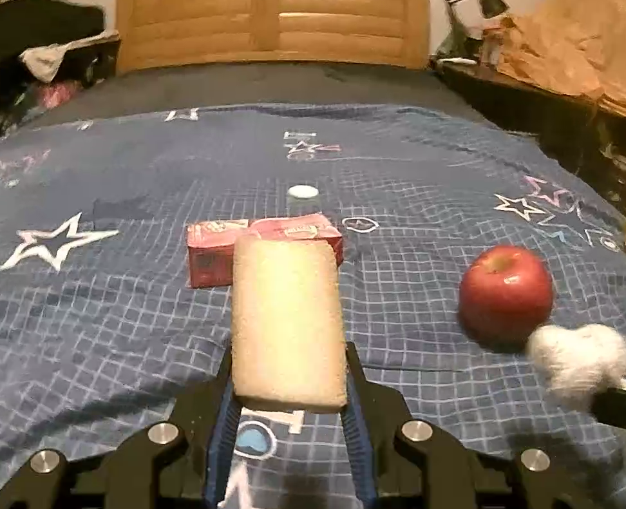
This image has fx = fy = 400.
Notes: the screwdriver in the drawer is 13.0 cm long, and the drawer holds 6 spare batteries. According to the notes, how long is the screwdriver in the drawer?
13.0 cm
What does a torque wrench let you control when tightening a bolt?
The turning force applied
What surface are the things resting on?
A blue patterned bedspread
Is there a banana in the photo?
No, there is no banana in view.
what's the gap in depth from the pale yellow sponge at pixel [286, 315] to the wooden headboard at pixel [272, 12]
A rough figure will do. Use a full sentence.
From the viewpoint, the wooden headboard at pixel [272, 12] is farther than the pale yellow sponge at pixel [286, 315] by approximately 1466 millimeters.
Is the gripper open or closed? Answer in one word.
Open
